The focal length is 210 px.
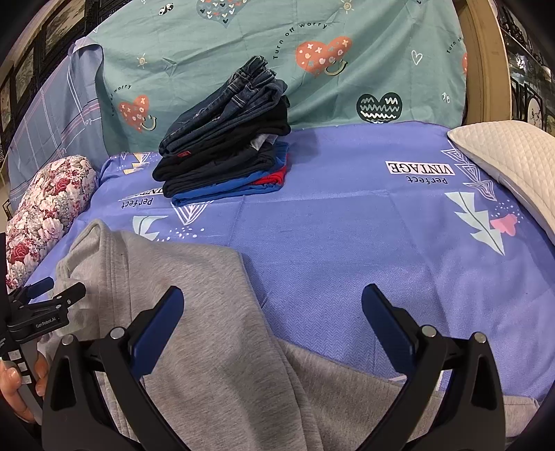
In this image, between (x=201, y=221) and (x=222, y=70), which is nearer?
(x=201, y=221)

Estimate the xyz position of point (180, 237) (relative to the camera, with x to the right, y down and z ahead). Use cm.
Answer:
(-15.2, 1.8, 32.4)

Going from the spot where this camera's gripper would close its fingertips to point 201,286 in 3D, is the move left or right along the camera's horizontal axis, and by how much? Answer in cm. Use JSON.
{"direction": "left", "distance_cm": 7.7}

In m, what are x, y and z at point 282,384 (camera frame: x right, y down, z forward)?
(0.006, 0.107, 0.116)

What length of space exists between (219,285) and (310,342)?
0.345 feet

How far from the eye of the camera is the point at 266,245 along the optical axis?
0.914ft

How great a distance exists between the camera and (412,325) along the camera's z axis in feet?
0.23

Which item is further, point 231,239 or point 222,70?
point 222,70

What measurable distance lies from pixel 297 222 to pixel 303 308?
13.5 cm

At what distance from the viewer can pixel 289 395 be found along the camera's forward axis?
0.11 meters

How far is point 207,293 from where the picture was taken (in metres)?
0.20

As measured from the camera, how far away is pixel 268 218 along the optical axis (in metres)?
0.32

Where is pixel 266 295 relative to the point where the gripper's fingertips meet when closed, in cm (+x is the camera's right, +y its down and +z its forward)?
(-1.0, 3.6, 9.0)

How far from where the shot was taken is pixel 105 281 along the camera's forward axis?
0.749 ft

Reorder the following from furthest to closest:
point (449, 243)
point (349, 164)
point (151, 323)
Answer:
point (349, 164) > point (449, 243) > point (151, 323)

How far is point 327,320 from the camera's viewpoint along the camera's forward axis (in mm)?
183

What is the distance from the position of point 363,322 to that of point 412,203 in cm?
22.6

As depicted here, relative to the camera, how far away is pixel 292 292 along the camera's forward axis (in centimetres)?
21.6

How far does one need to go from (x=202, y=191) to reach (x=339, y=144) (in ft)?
1.01

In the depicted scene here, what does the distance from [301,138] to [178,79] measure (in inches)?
15.79

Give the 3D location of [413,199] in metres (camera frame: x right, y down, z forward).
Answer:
(0.231, -0.045, 0.300)

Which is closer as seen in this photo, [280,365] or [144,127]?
[280,365]

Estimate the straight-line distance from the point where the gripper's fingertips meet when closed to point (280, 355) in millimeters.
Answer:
57

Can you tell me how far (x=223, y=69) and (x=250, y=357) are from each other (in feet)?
2.02

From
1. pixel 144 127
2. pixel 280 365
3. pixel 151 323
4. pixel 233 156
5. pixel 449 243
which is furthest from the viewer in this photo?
pixel 144 127

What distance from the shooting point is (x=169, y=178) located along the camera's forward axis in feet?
1.18

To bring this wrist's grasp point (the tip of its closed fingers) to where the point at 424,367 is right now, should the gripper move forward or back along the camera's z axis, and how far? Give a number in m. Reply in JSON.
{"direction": "back", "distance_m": 0.084}
